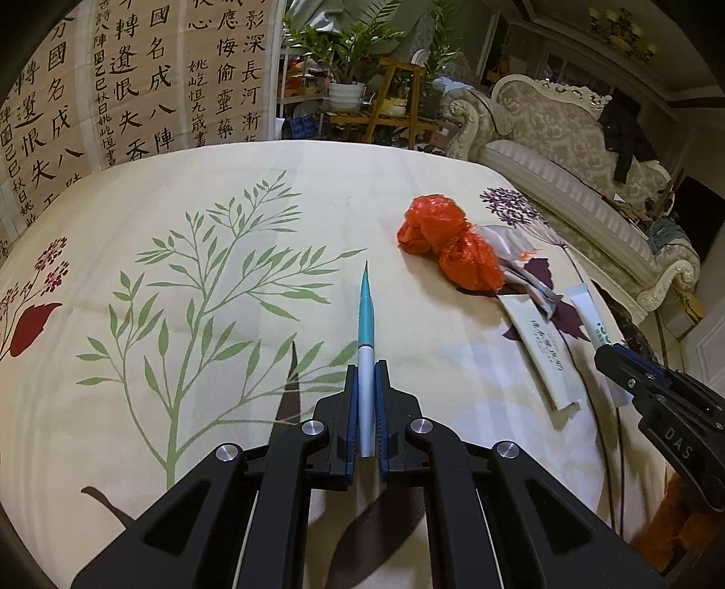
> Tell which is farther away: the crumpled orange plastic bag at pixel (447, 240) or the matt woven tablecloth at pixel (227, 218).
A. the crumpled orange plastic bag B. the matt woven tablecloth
B. the matt woven tablecloth
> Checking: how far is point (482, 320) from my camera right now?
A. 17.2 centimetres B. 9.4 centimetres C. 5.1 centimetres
A. 17.2 centimetres
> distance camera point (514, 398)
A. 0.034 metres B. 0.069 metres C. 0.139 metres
C. 0.139 metres
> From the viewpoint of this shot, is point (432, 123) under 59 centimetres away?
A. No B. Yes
A. No
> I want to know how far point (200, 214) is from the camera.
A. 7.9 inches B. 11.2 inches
A. 7.9 inches
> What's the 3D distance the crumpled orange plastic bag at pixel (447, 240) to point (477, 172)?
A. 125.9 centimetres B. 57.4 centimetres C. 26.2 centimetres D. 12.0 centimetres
C. 26.2 centimetres
